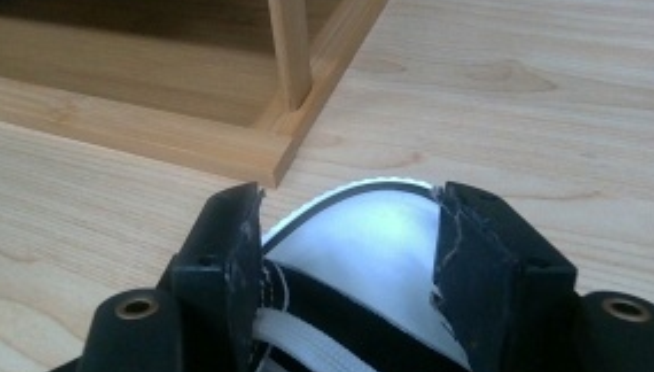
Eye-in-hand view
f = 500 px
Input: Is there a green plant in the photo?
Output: No, there isn't.
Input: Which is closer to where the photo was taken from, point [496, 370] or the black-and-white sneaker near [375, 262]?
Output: point [496, 370]
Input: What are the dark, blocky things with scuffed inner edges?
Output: They are the two jaws of the gripper.
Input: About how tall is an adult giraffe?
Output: An adult giraffe is usually about 4.3 to 5.5 metres tall.
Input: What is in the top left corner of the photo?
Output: part of a wooden frame or rack
